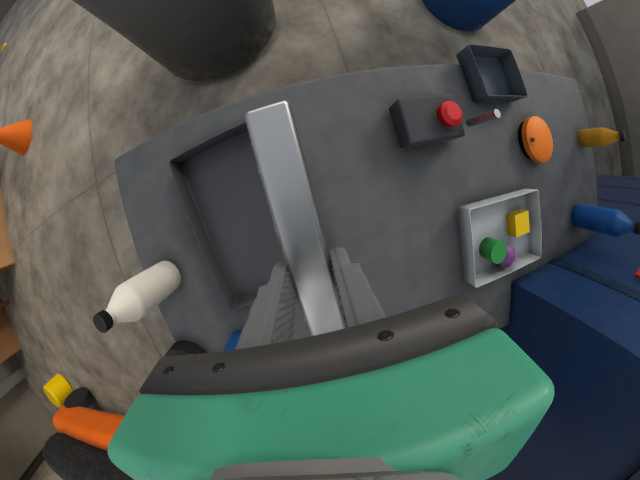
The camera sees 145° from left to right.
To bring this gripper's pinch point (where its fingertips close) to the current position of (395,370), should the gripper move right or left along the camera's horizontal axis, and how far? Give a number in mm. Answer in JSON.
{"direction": "right", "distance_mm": 23}

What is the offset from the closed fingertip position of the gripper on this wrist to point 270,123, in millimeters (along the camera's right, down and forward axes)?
(-25, -93, -43)

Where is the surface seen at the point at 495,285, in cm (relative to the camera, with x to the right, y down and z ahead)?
(45.6, 11.8, 54.0)

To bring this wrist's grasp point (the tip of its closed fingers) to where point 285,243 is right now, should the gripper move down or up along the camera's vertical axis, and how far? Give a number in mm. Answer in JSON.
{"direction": "up", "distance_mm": 20}

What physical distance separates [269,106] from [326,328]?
0.515 ft

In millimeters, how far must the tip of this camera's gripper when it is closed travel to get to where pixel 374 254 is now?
345

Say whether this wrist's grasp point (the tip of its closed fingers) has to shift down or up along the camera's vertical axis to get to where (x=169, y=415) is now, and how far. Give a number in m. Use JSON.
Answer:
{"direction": "down", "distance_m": 0.024}

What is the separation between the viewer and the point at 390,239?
50.3 centimetres

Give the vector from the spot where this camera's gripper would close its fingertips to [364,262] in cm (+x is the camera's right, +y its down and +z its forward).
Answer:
(9.7, 2.4, 32.7)

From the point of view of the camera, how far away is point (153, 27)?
48.2 centimetres

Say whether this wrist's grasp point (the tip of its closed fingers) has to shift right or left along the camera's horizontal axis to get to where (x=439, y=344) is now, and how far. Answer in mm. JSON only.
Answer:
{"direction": "right", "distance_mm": 35}

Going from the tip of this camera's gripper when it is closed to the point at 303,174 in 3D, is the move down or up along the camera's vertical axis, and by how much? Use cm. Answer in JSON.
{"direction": "up", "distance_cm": 6.2}

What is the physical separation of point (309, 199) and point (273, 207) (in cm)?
2.3

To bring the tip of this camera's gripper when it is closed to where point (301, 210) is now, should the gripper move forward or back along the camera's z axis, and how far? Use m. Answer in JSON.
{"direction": "back", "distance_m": 0.029}

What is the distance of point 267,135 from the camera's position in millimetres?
143

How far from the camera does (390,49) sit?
104.1cm

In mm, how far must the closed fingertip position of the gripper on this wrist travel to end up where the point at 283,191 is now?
63

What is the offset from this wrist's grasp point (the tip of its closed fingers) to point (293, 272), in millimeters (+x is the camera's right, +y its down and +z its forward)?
(-12, 0, -18)

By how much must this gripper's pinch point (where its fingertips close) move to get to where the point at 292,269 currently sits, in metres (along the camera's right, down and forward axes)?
(-0.013, -0.002, -0.019)
